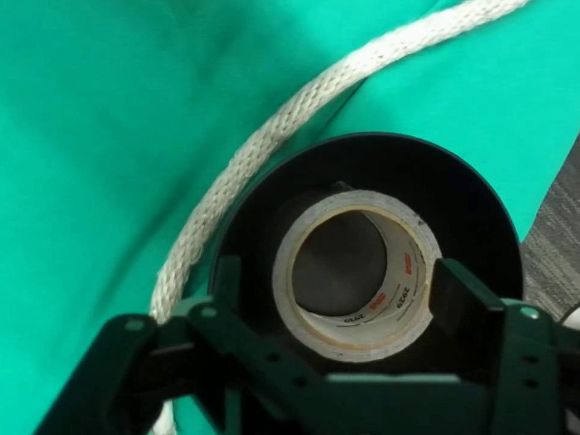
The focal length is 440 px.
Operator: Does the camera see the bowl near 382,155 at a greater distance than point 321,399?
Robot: yes
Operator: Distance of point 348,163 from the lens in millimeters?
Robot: 240
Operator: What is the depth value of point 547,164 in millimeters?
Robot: 315
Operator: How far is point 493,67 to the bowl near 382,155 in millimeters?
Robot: 121
